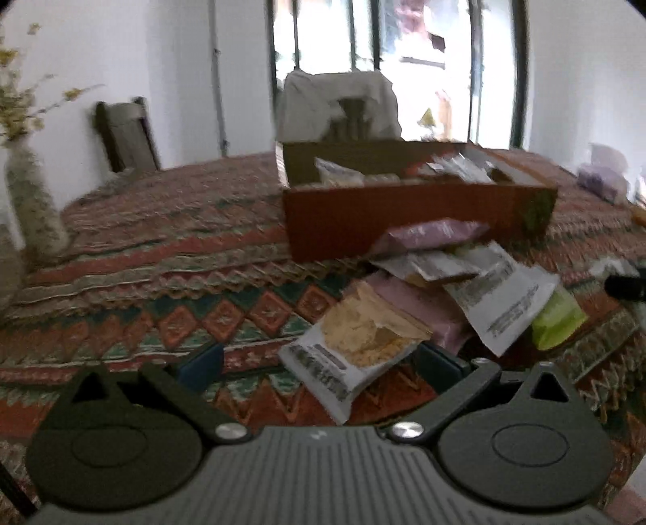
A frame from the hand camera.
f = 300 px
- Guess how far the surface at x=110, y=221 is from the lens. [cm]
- Around 40 cm.
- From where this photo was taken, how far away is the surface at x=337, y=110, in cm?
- 115 cm or so.
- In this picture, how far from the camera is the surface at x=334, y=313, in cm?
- The camera is 19 cm from the surface at x=334, y=313.
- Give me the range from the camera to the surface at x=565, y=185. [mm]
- I'd say 512 mm.
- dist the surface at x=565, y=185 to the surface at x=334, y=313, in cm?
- It's about 68 cm.
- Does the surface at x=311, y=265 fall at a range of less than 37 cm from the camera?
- Yes.
